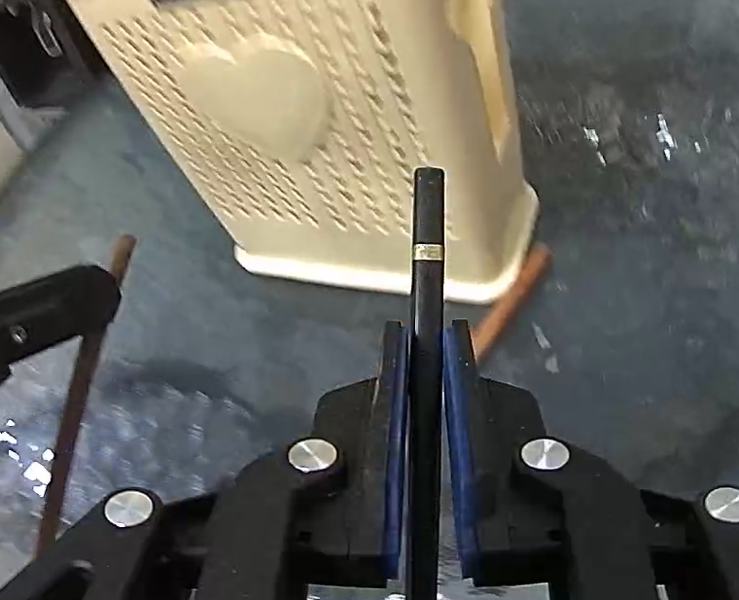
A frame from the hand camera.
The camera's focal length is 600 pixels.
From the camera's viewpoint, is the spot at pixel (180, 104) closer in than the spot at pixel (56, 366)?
yes
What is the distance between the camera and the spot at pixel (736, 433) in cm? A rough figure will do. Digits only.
16
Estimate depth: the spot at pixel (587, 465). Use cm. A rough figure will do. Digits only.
8
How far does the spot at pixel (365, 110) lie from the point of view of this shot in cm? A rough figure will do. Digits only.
17
